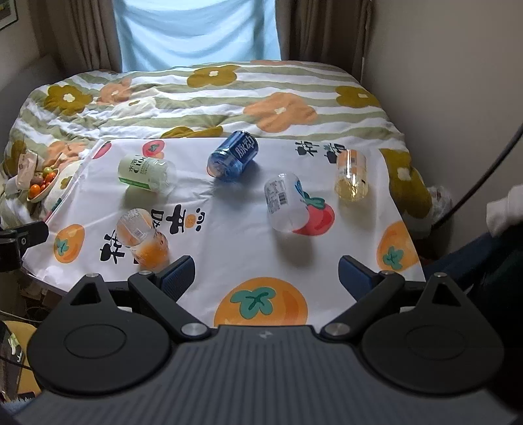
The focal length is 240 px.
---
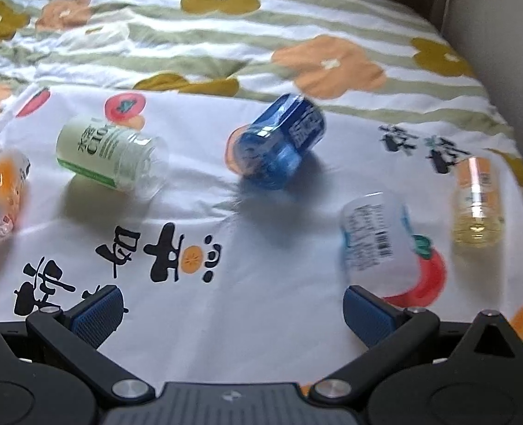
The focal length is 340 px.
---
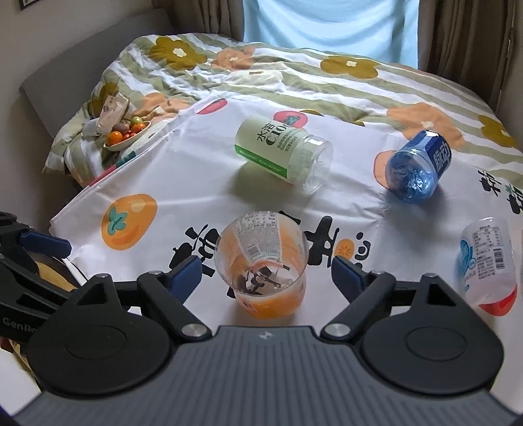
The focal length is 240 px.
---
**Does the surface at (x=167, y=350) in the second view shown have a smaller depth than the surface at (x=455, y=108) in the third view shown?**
yep

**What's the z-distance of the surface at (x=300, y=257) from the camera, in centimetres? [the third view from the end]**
36.2 centimetres

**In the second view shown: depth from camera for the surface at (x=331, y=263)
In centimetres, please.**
30.6 centimetres

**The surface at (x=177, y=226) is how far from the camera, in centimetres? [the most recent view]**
27.3 centimetres

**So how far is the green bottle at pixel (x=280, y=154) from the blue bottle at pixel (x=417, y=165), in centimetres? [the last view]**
15.2 centimetres

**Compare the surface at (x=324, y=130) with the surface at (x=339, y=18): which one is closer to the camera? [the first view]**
the surface at (x=324, y=130)

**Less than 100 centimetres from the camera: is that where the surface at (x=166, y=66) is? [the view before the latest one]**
yep

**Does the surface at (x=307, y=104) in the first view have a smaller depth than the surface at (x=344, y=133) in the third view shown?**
nope

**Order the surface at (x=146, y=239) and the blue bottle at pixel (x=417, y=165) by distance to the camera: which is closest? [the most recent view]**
the blue bottle at pixel (x=417, y=165)

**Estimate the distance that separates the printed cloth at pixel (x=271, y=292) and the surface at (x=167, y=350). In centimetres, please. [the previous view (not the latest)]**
9.9 centimetres

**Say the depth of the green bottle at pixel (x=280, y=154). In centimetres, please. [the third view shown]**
25.7 centimetres

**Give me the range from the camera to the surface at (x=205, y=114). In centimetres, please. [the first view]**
92.1 centimetres

